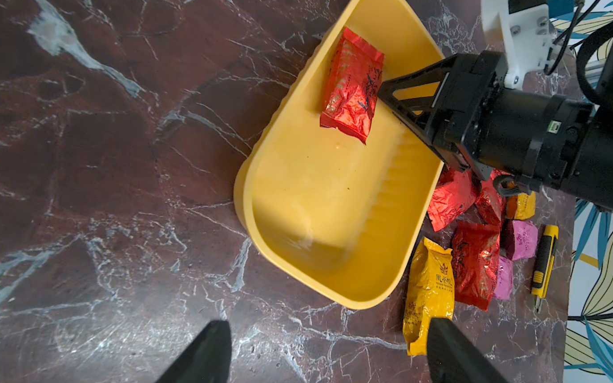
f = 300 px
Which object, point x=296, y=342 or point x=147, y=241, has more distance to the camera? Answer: point x=296, y=342
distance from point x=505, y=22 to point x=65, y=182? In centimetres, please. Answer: approx. 33.1 centimetres
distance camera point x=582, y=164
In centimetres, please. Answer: approx. 16.7 centimetres
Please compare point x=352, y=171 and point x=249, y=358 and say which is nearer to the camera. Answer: point x=249, y=358
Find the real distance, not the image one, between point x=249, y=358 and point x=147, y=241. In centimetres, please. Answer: approx. 12.4 centimetres
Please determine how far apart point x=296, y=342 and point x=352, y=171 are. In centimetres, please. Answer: approx. 16.0 centimetres
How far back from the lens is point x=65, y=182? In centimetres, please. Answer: approx. 20.1 centimetres
